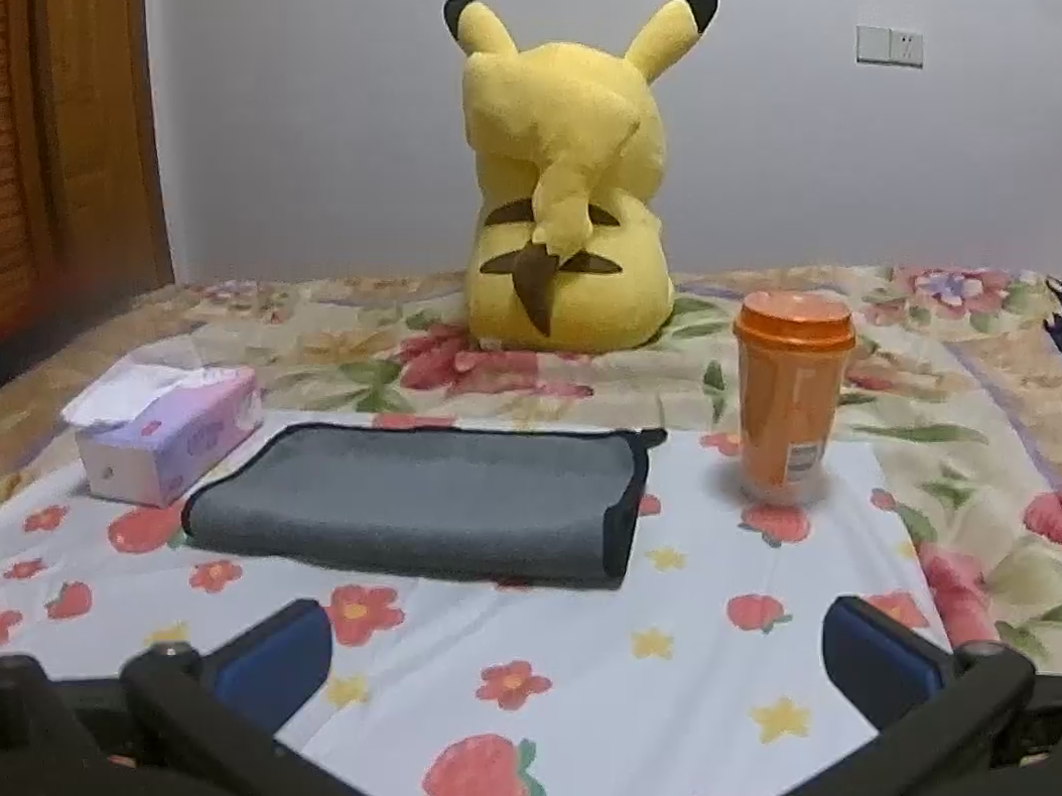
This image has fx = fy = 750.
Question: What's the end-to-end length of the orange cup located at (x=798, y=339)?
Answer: 144 mm or so.

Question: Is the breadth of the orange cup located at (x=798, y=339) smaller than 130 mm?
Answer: yes

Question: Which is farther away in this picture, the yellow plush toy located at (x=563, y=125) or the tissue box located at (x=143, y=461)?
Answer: Looks like the yellow plush toy.

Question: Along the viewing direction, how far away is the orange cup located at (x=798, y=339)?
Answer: It's about 452 mm away.

